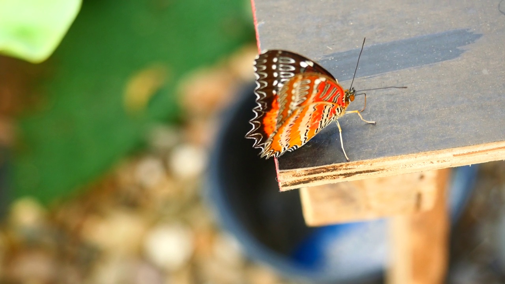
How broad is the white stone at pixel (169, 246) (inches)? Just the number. 2.0
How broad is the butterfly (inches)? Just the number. 3.0
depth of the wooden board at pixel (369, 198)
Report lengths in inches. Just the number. 16.8
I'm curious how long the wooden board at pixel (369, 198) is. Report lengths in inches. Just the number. 3.3
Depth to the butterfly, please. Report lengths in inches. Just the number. 13.9
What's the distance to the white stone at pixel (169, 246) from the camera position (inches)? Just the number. 29.7
